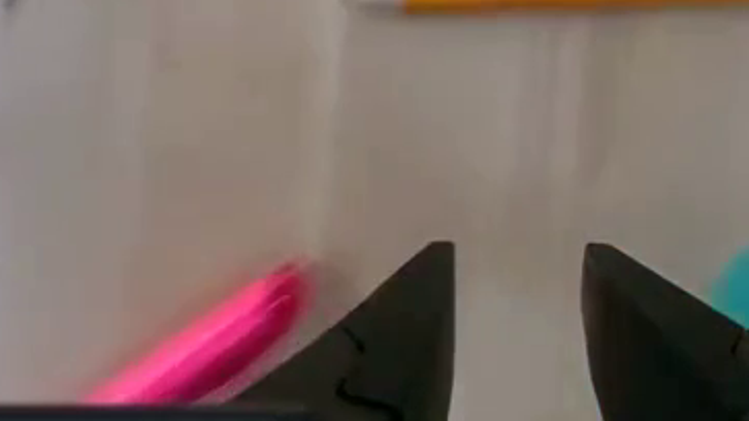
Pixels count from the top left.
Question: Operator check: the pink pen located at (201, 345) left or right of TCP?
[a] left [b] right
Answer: a

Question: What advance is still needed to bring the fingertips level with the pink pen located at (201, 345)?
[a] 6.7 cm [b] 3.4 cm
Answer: b

